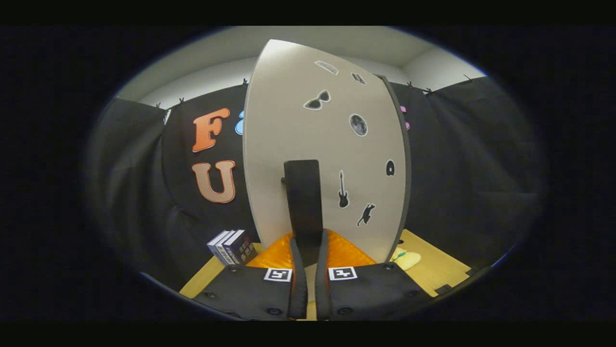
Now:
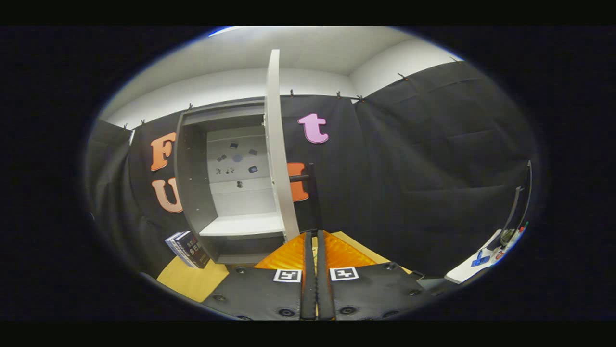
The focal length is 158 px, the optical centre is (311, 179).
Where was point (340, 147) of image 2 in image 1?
[419, 139]
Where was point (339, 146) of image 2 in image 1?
[418, 137]
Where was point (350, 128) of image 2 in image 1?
[428, 120]
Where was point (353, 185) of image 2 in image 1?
[430, 182]
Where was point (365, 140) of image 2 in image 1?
[441, 134]
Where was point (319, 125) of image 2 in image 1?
[403, 113]
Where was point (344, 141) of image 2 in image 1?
[423, 133]
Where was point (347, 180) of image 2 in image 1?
[425, 176]
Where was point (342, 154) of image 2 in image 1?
[422, 147]
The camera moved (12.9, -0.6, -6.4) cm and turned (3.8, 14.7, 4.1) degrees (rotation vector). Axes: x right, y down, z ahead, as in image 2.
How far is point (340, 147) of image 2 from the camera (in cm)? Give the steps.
In image 1: (419, 139)
Lens distortion: too large to triangulate
Depth ≈ 57.9 cm
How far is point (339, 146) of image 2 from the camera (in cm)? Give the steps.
In image 1: (418, 137)
Lens distortion: too large to triangulate
Depth ≈ 57.7 cm
